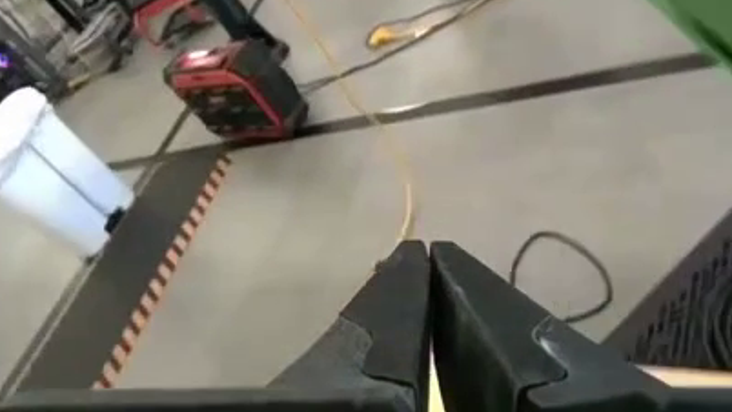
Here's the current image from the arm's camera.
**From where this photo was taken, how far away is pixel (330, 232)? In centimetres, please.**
approx. 187.5 cm

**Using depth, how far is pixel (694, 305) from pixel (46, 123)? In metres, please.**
approx. 2.382 m

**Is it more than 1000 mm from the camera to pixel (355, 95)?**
yes

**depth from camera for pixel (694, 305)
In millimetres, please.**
approx. 628 mm

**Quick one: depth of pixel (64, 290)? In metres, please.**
approx. 2.447 m

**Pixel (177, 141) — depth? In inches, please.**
approx. 111.2 in

